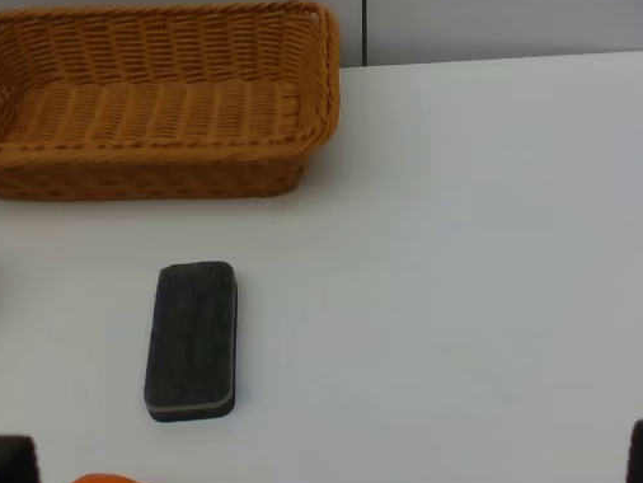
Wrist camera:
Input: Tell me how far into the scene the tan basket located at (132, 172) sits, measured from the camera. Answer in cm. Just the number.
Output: 51.8
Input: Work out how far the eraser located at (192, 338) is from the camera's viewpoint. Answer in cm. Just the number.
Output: 44.9
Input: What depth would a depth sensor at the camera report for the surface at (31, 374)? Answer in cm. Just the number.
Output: 45.6
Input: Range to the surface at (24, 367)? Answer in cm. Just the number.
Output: 45.9
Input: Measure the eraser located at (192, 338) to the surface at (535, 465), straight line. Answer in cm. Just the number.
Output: 20.2
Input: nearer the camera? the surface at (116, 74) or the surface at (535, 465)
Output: surface at (535, 465)
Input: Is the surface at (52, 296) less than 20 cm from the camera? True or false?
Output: false
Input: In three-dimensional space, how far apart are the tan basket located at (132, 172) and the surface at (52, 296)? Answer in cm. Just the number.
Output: 9.7
